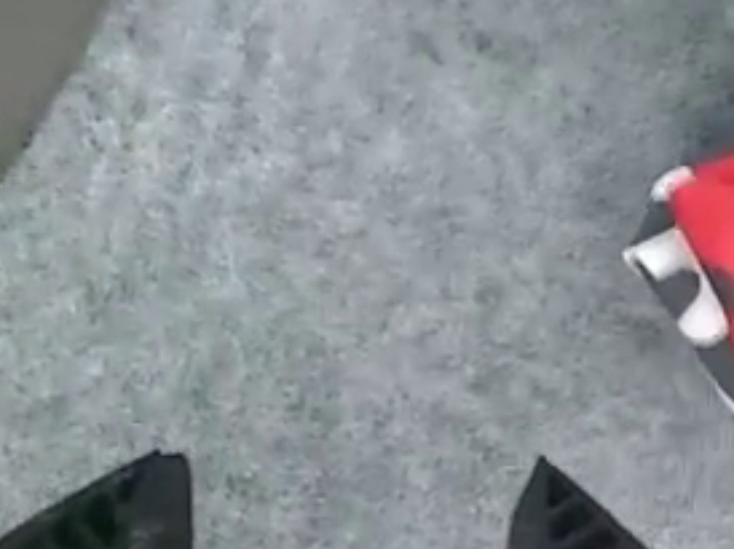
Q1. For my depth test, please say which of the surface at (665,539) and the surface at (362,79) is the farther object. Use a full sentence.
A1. In this photo, of the surface at (665,539) and the surface at (362,79), the more distant one is the surface at (665,539).

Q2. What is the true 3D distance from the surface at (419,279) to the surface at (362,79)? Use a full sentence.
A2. A string stretched from the surface at (419,279) to the surface at (362,79) would measure 0.04 metres.

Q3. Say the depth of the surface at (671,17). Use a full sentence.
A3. The surface at (671,17) is at a depth of 0.20 metres.

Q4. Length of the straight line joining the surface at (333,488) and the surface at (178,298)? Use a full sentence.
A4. distance from the surface at (333,488) to the surface at (178,298) is roughly 0.05 metres

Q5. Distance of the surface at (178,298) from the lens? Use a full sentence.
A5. From where the picture was taken, the surface at (178,298) is about 0.21 metres away.

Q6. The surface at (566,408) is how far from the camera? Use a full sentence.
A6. The surface at (566,408) appears at a camera distance of 0.23 metres.

